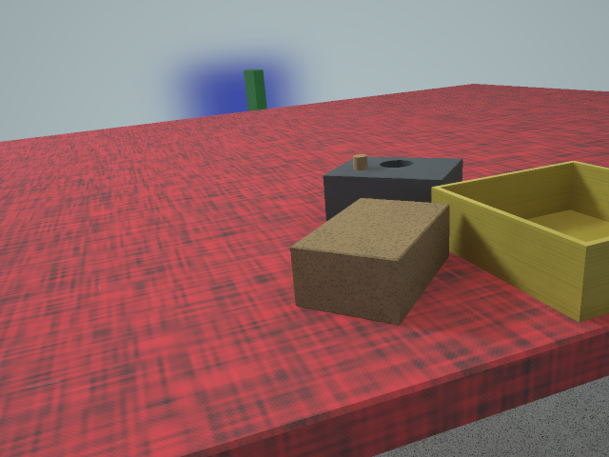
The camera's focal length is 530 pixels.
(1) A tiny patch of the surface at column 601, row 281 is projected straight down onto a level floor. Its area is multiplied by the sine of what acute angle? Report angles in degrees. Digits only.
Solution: 0
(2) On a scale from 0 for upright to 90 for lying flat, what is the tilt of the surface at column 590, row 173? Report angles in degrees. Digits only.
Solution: 0
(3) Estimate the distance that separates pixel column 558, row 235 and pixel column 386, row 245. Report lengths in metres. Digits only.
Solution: 0.085
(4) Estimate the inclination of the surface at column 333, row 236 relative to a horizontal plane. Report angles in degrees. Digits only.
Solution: 0
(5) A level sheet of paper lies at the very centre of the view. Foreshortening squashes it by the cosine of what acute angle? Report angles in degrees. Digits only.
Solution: 71
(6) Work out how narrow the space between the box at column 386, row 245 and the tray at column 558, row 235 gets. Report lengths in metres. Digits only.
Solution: 0.006
